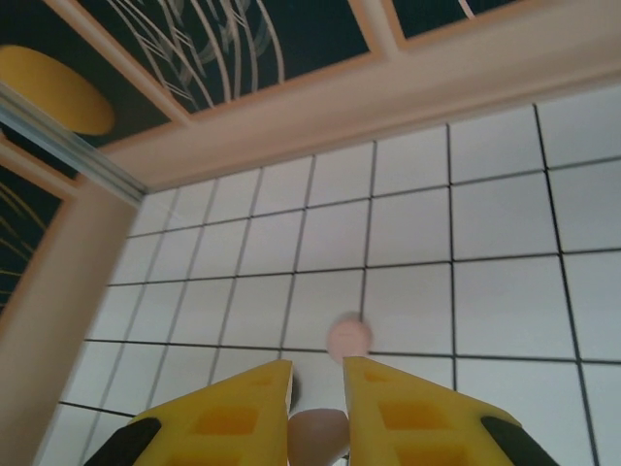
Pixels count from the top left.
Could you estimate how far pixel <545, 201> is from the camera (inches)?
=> Approximately 15.5 in
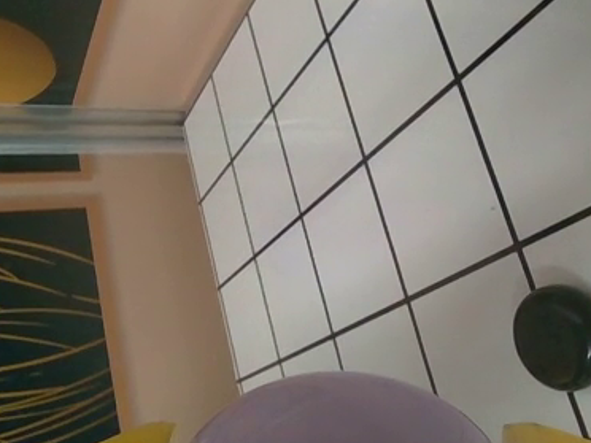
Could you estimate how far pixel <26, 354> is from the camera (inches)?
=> Approximately 25.2 in
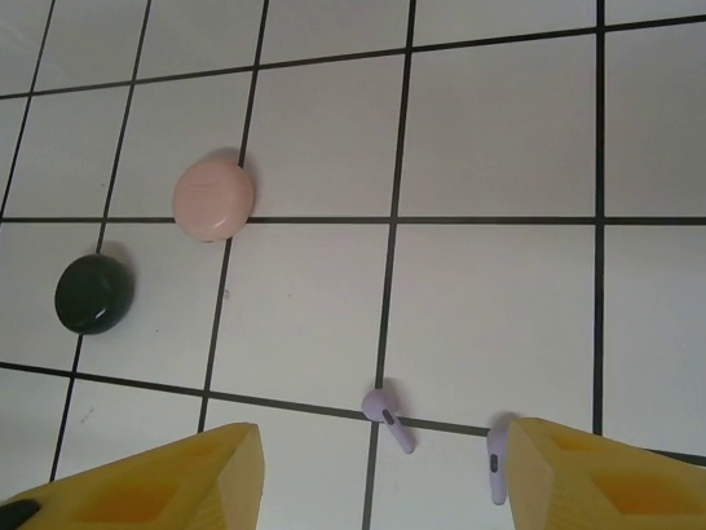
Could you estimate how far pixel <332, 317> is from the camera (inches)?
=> Approximately 10.6 in
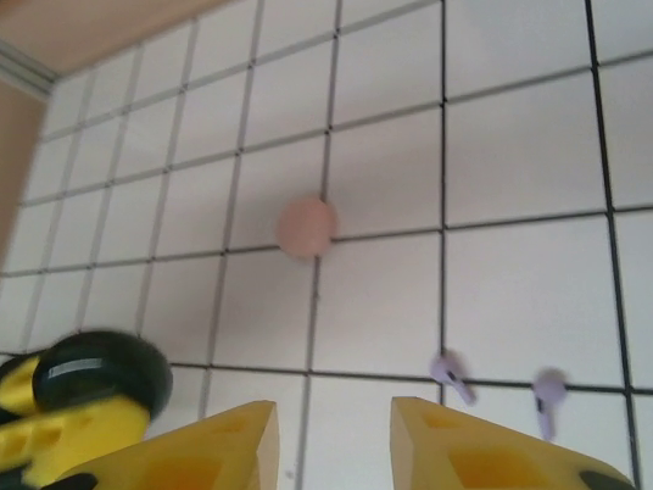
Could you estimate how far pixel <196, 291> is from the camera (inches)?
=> Approximately 17.1 in
